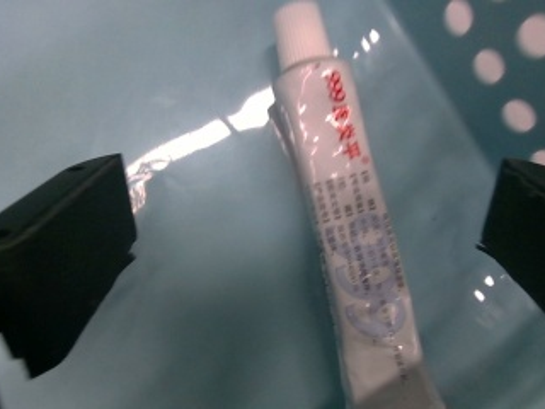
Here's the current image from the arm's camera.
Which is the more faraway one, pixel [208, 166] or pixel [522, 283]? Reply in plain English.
It's pixel [208, 166].
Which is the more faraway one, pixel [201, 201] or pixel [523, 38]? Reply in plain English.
It's pixel [201, 201].
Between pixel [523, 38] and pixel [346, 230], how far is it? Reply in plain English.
It's about 0.060 metres.
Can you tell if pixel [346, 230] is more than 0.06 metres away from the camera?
Yep
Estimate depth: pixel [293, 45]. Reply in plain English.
It's 0.094 metres away.
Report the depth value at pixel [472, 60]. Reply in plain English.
About 0.096 metres from the camera.
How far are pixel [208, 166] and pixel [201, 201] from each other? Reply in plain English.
Close to 0.011 metres.
